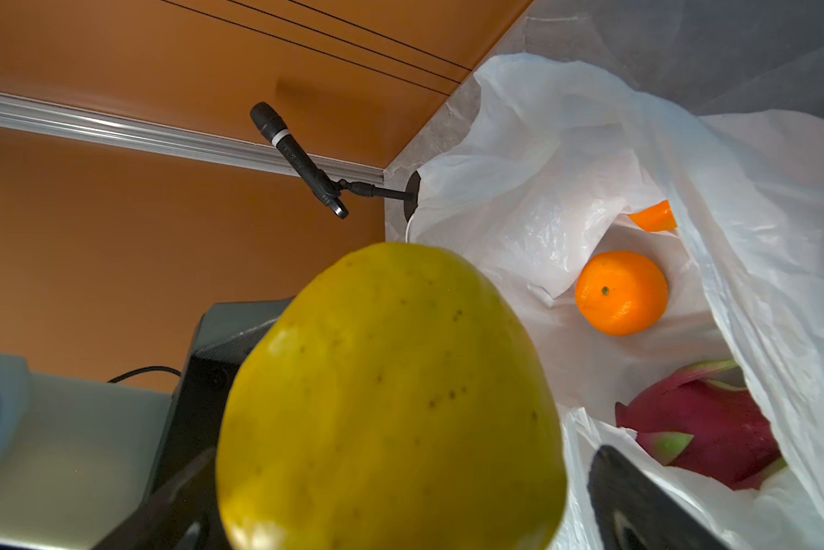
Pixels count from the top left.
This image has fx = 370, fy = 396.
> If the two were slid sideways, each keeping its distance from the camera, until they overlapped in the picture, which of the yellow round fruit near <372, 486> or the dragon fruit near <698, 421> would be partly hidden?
The dragon fruit.
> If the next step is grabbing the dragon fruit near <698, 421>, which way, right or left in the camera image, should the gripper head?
Right.
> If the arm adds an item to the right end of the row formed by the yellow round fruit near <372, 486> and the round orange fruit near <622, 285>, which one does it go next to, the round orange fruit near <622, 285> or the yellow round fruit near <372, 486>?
The round orange fruit.
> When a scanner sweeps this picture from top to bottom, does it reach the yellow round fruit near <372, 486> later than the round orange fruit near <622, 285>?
Yes.
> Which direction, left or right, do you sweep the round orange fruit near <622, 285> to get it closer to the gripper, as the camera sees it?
Left.
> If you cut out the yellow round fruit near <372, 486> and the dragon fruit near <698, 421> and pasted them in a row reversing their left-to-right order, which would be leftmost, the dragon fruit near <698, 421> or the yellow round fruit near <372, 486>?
The dragon fruit.
